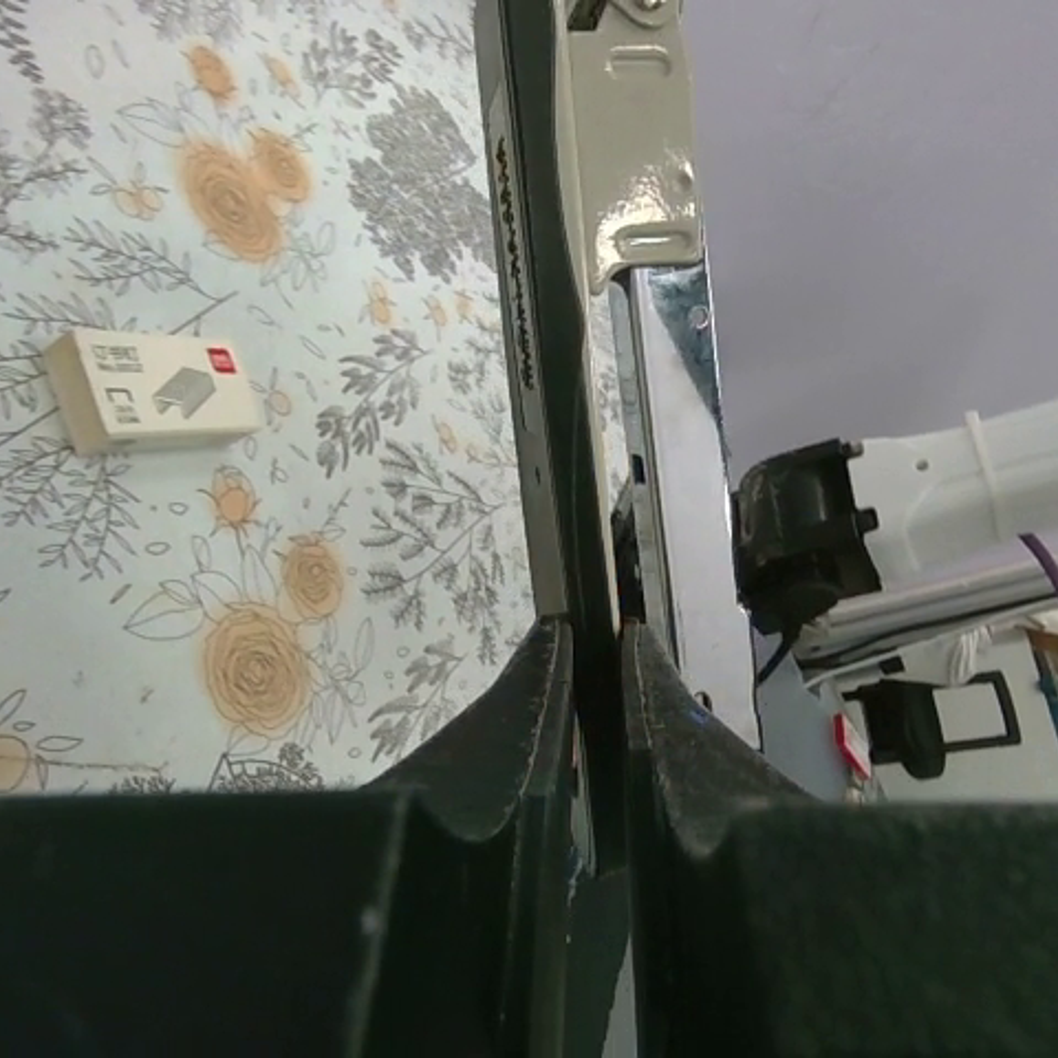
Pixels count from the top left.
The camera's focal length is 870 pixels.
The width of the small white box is 3.2 centimetres.
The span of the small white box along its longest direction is 5.5 centimetres.
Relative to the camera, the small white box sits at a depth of 23.5 centimetres.
